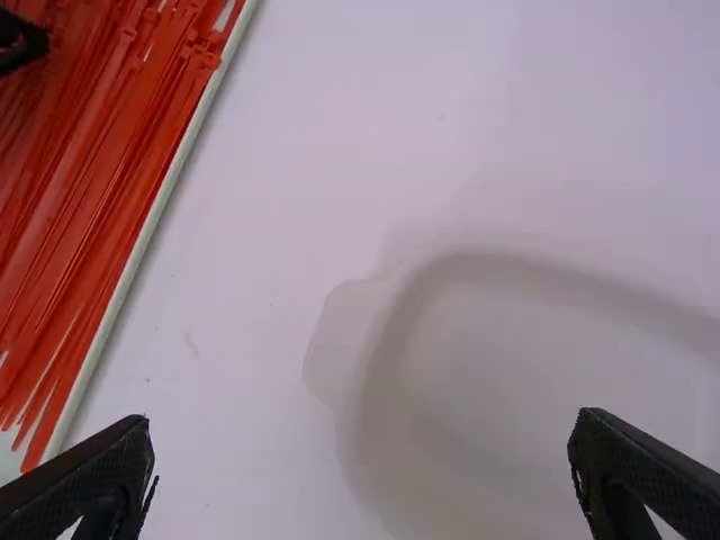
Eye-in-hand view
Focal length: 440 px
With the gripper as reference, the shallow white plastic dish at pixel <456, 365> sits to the right.
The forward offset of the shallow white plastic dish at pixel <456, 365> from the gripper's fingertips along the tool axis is 118 mm.
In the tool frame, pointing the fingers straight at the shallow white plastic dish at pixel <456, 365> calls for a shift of 48 mm right and 71 mm down.
